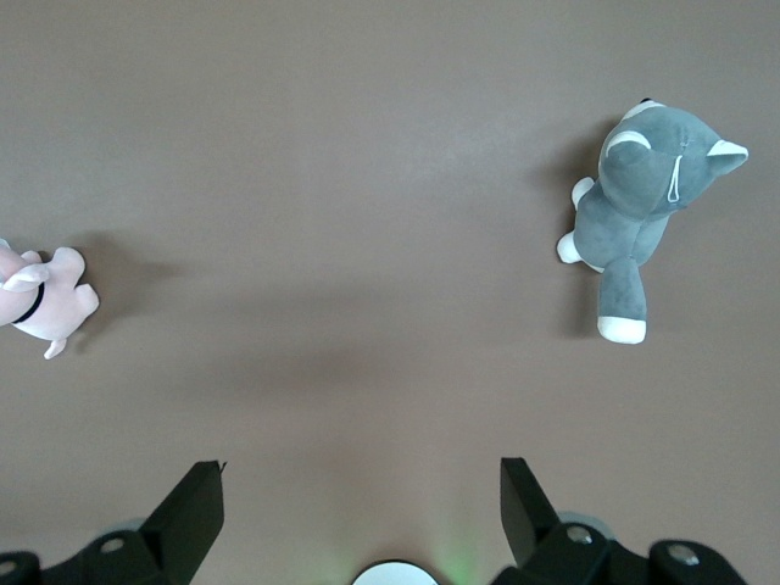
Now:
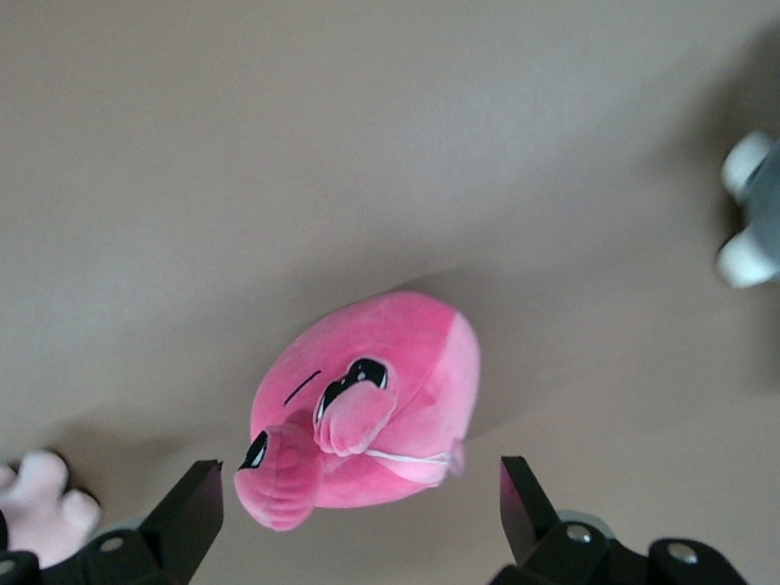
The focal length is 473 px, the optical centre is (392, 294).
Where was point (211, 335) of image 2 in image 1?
[226, 200]
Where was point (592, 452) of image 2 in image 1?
[453, 349]
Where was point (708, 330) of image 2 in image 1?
[541, 289]
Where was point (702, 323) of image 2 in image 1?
[538, 283]
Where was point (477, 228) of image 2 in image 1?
[422, 182]
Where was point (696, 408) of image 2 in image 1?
[522, 337]
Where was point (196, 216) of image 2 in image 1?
[244, 116]
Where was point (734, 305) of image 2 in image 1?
[558, 277]
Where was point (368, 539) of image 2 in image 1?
[289, 375]
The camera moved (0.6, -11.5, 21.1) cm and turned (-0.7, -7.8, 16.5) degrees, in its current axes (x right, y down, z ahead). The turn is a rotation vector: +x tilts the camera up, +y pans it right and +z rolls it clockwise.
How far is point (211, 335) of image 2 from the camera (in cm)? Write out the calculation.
In image 1: (226, 200)
Lens distortion: small
With the camera's turn undone = (226, 200) rotated by (0.7, 7.8, -16.5) degrees = (275, 238)
Parallax in y = 238 - 335 = -97 px
Pixels from centre = 238 - 294 = -56 px
Depth = (focal length × move down - pixels from centre × move ahead) / parallax = (473 × (-11.5) - (-56) × 21.1) / (-97) = (-5439.5 - (-1181.6)) / (-97) = -4257.9 / (-97) = 43.9 cm
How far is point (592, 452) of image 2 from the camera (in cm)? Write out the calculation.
In image 1: (453, 349)
Lens distortion: small
With the camera's turn undone = (453, 349) rotated by (0.7, 7.8, -16.5) degrees = (532, 315)
Parallax in y = 315 - 452 = -137 px
Pixels from centre = 315 - 294 = 21 px
Depth = (focal length × move down - pixels from centre × move ahead) / parallax = (473 × (-11.5) - 21 × 21.1) / (-137) = (-5439.5 - 443.1) / (-137) = -5882.6 / (-137) = 42.9 cm
